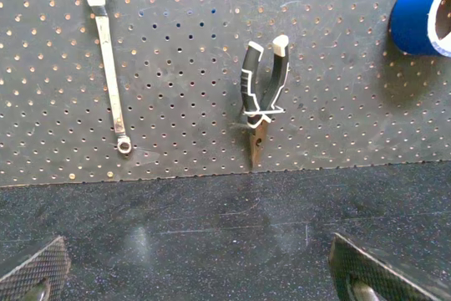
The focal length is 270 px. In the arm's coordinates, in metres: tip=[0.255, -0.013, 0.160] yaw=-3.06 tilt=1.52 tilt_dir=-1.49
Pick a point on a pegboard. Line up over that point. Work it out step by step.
Pegboard: pixel (13, 101)
Where the gripper would land: below the image
Gap right in the image ≈ -0.229 m
Gap up in the image ≈ 0.229 m
Image right, in the arm's axes = (cos(yaw), sin(yaw)) = (cos(-3.06), sin(-3.06)) = (-0.997, -0.082)
Image up, in the arm's axes = (-sin(yaw), cos(yaw)) = (0.082, -0.997)
Move = gap right × image right + gap up × image up = -0.229 × (-0.997, -0.082) + 0.229 × (0.082, -0.997) = (0.247, -0.210) m
New position = tip + move = (0.255, -0.013) + (0.247, -0.210) = (0.502, -0.223) m
Length of the move = √(0.247² + (-0.210)²) = 0.324 m
Lined up already (within 0.02 m)? 0.324 ≥ 0.02, so no
